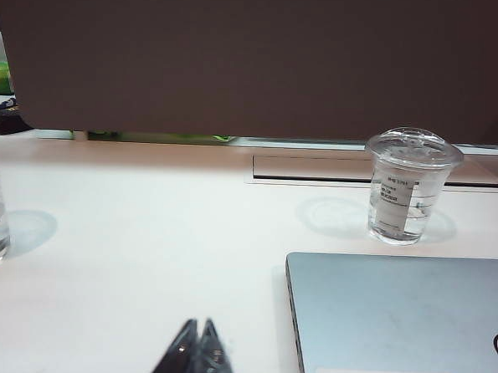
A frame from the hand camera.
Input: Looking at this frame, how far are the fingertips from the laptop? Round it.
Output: 26 cm.
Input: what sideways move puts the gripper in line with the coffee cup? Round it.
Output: 18 cm right.
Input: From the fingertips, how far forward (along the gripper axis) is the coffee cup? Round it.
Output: 27 cm.
